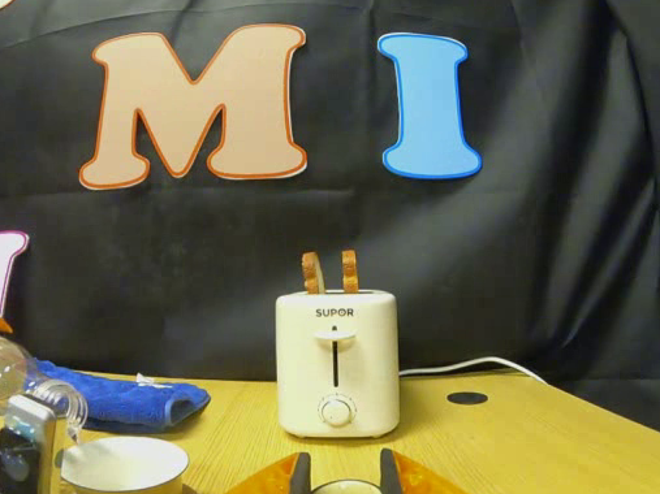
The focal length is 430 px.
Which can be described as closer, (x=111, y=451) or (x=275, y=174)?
(x=111, y=451)

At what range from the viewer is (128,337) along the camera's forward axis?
0.655 m

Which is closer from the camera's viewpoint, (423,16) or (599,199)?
(599,199)

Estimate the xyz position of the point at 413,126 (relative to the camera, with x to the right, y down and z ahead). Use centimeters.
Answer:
(14.3, -24.0, 68.7)

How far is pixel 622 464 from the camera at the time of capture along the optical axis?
0.799 ft

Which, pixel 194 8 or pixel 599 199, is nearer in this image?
pixel 599 199

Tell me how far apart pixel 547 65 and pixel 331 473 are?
0.842 m

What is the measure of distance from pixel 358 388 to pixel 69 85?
82.0 cm

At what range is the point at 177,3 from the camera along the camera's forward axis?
695 mm

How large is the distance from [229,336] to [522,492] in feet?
1.746

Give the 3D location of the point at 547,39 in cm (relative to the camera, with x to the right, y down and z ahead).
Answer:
(43.8, -49.9, 67.4)

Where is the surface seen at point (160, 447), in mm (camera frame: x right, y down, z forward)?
(-129, 167, 258)

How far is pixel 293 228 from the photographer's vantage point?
68.1 cm

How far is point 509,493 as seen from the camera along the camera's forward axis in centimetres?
24.3

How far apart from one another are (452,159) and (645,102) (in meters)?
0.408

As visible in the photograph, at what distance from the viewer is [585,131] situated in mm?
626

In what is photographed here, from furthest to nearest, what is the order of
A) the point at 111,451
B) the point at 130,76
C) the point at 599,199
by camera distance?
the point at 130,76 > the point at 599,199 > the point at 111,451

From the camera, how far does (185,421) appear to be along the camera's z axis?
1.493 ft

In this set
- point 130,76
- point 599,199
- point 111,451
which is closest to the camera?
point 111,451

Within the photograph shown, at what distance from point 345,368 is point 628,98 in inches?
28.88

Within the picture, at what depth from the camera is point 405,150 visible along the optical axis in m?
0.685

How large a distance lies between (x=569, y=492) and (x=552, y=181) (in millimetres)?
566

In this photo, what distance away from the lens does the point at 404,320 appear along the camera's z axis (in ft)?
2.139
